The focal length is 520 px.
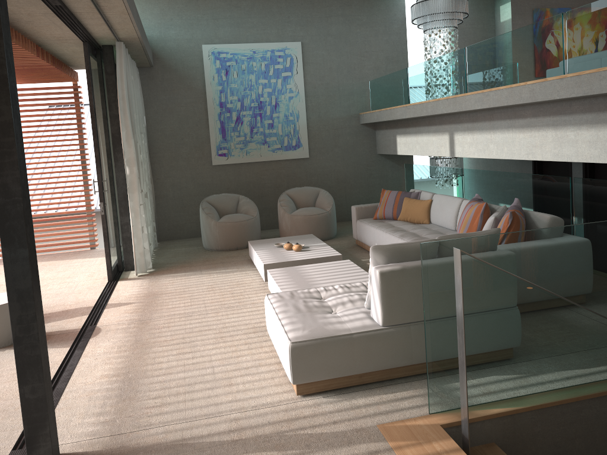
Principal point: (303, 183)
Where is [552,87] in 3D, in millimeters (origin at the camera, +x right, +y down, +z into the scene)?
(2172, -839, 4565)

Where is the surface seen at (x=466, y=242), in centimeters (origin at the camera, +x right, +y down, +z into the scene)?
(91, 33, 292)

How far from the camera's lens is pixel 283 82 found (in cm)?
923

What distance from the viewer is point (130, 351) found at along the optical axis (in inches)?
164

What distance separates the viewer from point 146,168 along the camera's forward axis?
26.1 feet

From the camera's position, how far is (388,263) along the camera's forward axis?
341cm

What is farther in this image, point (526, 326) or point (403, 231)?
point (403, 231)

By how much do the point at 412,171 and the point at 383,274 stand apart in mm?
6426

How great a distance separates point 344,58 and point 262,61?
150 centimetres

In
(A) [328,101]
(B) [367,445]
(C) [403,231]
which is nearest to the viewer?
(B) [367,445]

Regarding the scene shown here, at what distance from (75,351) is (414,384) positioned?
273 cm

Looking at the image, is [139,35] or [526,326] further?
[139,35]

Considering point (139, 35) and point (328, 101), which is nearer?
point (139, 35)

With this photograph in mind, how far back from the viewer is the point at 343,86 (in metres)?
9.50

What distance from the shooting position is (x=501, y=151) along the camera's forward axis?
232 inches

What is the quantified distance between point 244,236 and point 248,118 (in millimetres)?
2333

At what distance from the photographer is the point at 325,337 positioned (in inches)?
127

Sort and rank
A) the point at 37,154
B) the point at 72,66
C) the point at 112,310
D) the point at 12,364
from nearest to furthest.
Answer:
the point at 12,364
the point at 112,310
the point at 72,66
the point at 37,154

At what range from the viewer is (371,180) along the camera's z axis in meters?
9.75

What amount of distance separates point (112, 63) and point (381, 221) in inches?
161

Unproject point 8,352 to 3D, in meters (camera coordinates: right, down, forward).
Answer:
(-2.48, 1.42, 4.40)

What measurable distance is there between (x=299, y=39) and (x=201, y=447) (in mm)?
7601

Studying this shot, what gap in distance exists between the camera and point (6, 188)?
256 centimetres
